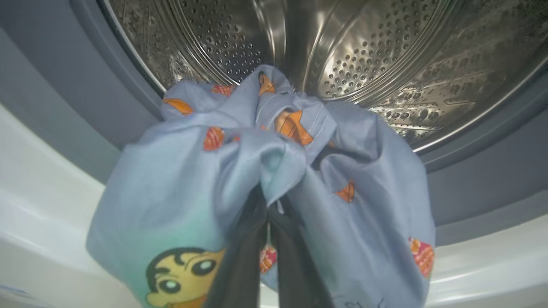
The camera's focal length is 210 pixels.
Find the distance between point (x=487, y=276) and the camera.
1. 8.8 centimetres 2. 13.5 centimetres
2.
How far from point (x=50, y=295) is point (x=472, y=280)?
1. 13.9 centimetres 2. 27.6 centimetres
2.
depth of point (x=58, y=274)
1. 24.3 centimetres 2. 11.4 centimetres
2.
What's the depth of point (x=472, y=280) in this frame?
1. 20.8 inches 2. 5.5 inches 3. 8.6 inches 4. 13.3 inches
2.
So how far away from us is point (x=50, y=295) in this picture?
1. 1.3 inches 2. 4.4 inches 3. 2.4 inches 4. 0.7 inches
2.
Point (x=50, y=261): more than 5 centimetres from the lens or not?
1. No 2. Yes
2.
